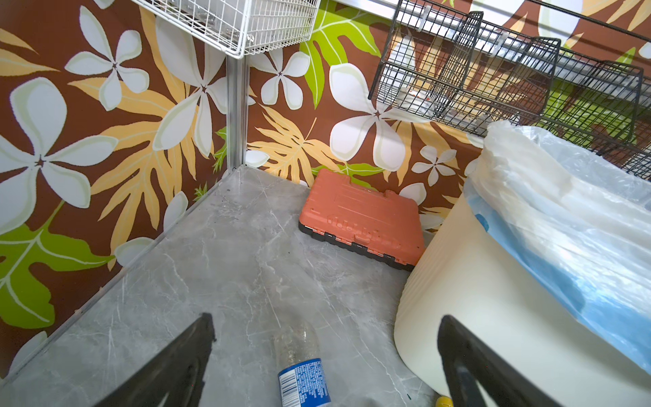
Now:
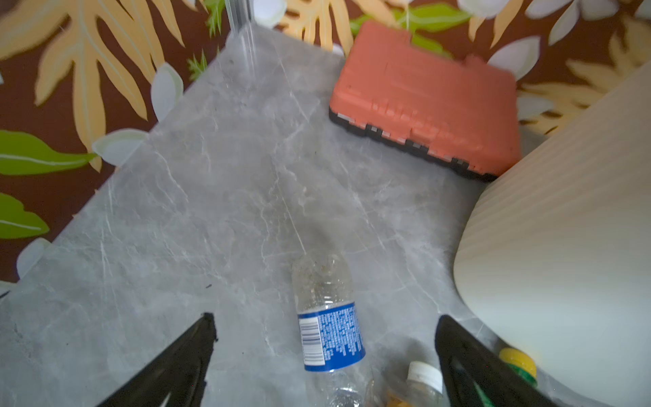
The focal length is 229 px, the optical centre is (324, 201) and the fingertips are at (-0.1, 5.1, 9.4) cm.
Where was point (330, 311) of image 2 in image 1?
[304, 363]
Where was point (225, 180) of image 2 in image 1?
[219, 275]
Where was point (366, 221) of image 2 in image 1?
[328, 303]
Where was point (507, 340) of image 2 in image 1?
[438, 390]
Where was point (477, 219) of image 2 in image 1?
[405, 297]
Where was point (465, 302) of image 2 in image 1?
[406, 363]
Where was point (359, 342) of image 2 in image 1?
[325, 389]
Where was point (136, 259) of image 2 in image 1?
[139, 342]
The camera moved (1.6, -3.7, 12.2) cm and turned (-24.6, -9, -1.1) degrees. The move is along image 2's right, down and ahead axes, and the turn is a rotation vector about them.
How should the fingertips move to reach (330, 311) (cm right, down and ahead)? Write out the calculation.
Same point in image 1: (304, 363)
Lens distortion: small
With the camera's turn undone = (304, 363) rotated by (24.6, 9, 1.1) degrees = (339, 244)
Disparity in y = 244 − 311 = -67 px
Pixels from centre = 244 − 201 = 43 px
Depth = (focal length × move down − pixels from centre × move ahead) ÷ disparity = (229 × (-3.7) − 43 × 12.2) ÷ (-67) = (-847.3 − 524.6) ÷ (-67) = -1371.9 ÷ (-67) = 20.5 cm
Right of the camera ≈ 0.6 cm
Down from the camera ≈ 9.2 cm
From the fingertips = (right, down, depth) − fingertips = (0.6, 9.2, 20.5) − (-0.1, 5.1, 9.4) = (0.7, 4.1, 11.1) cm
Between the fingers? no
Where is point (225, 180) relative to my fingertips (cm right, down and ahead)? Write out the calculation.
Same point in image 1: (219, 275)
Lens distortion: small
With the camera's turn undone = (219, 275) rotated by (24.6, 9, 1.1) degrees = (263, 171)
Disparity in x = 263 − 225 = 38 px
Pixels from centre = 263 − 324 = -61 px
Depth = (focal length × move right − pixels from centre × move ahead) ÷ disparity = (229 × 1.6 − (-61) × 12.2) ÷ 38 = (366.4 − (-744.2)) ÷ 38 = 1110.6 ÷ 38 = 29.2 cm
Right of the camera ≈ -12.6 cm
Down from the camera ≈ -2.4 cm
From the fingertips = (right, down, depth) − fingertips = (-12.6, -2.4, 29.2) − (-0.1, 5.1, 9.4) = (-12.5, -7.5, 19.8) cm
Between the fingers? no
